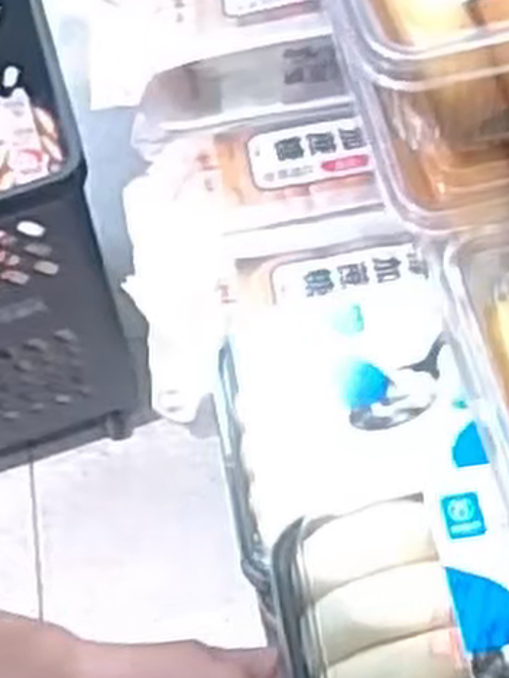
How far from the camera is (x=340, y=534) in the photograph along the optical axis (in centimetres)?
49.1

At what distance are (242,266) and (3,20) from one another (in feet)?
2.509

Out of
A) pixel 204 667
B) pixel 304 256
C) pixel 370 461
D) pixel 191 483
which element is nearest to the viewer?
pixel 204 667

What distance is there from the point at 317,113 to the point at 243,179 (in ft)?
0.290

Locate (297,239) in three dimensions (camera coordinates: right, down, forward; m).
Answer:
(0.031, -0.071, 0.810)

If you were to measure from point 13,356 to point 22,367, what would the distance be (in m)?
0.030

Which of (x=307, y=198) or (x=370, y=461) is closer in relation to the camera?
(x=370, y=461)

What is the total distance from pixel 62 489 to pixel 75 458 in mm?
40

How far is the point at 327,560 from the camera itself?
1.591 feet

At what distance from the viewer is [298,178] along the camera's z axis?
84.1 cm

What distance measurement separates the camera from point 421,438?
1.949ft

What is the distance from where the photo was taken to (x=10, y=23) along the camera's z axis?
1415 millimetres

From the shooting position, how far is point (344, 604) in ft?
1.542

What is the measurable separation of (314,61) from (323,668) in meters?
0.513

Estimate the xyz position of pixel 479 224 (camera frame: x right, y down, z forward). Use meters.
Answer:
(0.074, -0.037, 0.366)

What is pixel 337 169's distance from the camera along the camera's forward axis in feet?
2.763

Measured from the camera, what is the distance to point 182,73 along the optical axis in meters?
0.840

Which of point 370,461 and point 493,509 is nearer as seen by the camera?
point 493,509

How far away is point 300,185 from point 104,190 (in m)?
1.013

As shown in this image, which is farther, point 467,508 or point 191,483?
point 191,483

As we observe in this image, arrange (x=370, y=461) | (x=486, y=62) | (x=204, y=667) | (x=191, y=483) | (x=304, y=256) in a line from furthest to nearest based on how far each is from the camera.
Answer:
(x=191, y=483)
(x=304, y=256)
(x=370, y=461)
(x=204, y=667)
(x=486, y=62)

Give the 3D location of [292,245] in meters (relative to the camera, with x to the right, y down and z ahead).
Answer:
(0.027, -0.067, 0.807)

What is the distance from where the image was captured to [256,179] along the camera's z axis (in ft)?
2.767
